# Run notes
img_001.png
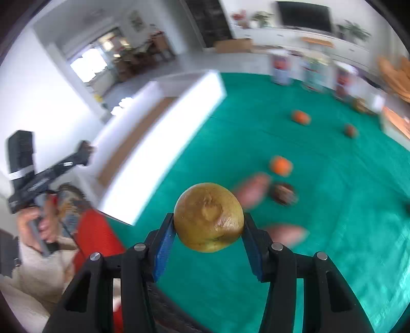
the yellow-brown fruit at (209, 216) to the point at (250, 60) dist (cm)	259.5
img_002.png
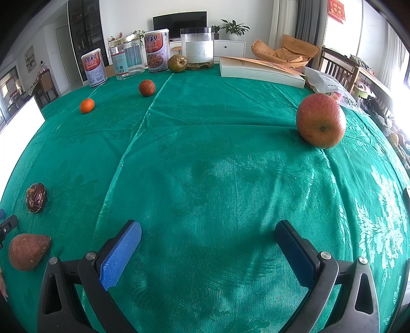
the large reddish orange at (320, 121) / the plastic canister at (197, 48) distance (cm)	31.8
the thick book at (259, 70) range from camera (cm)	27.3
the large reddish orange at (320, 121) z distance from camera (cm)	13.0
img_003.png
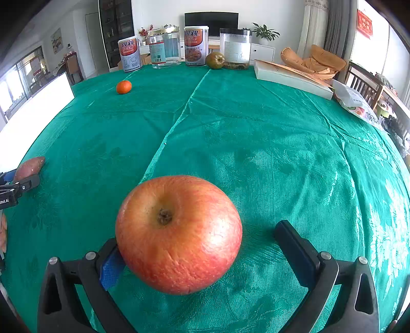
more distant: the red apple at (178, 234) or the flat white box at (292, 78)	flat white box
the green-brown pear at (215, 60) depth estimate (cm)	30.5
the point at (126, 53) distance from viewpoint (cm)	31.3
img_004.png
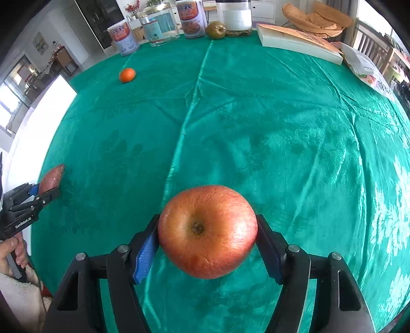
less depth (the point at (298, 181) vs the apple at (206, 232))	apple at (206, 232)
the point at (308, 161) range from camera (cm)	14.2
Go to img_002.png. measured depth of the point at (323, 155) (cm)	15.5
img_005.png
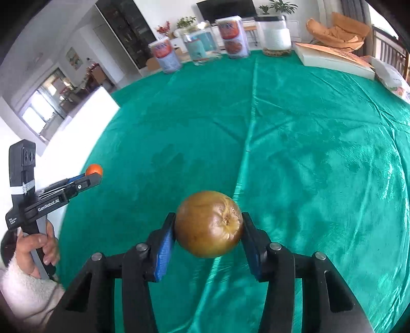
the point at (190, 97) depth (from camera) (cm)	26.1
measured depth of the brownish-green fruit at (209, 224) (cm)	7.8
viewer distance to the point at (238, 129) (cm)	18.2
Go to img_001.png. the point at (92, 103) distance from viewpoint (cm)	222.1
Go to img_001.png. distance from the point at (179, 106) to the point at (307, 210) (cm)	35.1
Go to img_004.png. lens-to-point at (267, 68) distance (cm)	20.2
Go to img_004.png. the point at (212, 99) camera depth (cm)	18.9
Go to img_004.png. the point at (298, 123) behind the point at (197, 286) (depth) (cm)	4.0
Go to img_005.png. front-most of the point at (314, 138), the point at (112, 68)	point at (314, 138)
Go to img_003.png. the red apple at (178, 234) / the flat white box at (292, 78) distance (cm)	38.4
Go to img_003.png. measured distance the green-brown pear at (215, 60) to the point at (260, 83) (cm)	12.7
